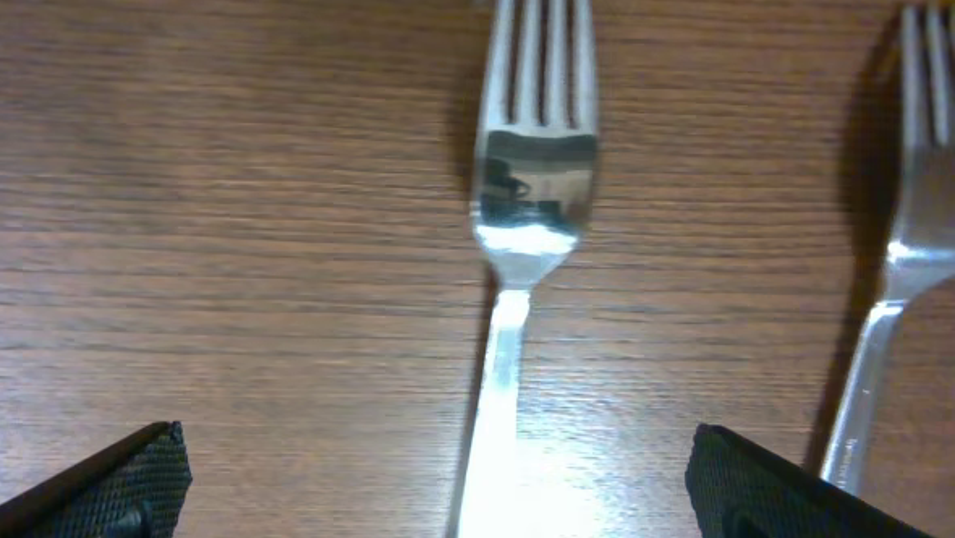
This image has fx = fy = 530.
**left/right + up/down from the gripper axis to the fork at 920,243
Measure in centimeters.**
It's 11.6 cm to the right and 2.2 cm up.

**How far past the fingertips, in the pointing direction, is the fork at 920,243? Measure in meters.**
Looks like 0.044 m.

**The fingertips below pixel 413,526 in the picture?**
No.

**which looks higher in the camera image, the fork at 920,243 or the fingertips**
In the camera image, the fork at 920,243 appears higher than the fingertips.

